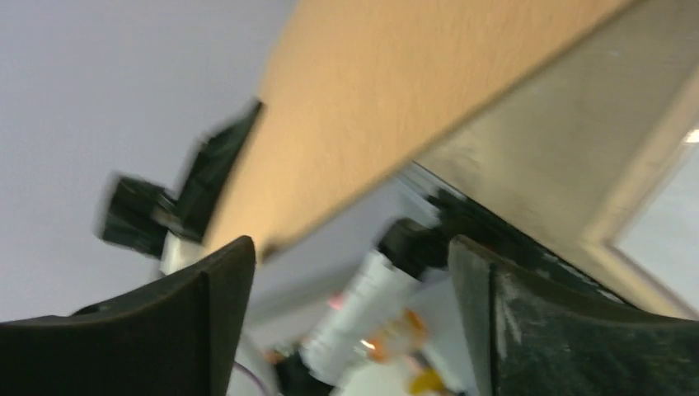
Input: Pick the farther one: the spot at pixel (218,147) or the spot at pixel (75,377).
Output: spot at pixel (218,147)
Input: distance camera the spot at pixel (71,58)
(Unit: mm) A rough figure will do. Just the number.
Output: 509
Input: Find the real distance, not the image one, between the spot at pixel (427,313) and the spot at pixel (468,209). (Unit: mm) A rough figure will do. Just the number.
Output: 304
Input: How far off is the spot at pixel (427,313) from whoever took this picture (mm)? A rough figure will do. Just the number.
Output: 748
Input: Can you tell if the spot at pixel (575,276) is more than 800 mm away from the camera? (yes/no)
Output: no
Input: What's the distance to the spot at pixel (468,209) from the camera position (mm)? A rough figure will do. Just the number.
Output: 541
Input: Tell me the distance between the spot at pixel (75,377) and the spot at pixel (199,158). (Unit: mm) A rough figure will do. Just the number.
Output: 289
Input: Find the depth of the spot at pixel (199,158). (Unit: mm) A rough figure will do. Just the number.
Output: 321
